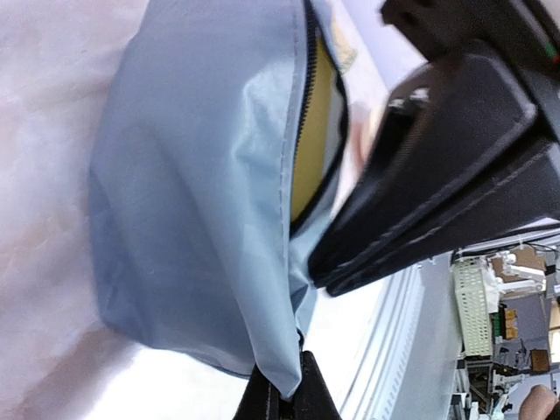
[INFO] more distant of the spot at pixel (45, 52) / the spot at pixel (30, 353): the spot at pixel (45, 52)
[INFO] the spot at pixel (116, 317) camera range: 117 mm
[INFO] deeper object, the spot at pixel (473, 357) vs the spot at pixel (381, 68): the spot at pixel (473, 357)
[INFO] real distance the spot at pixel (45, 52) to the spot at pixel (473, 357): 1093 mm
[INFO] closest to lens, the spot at pixel (49, 41) or the spot at pixel (464, 194): the spot at pixel (464, 194)
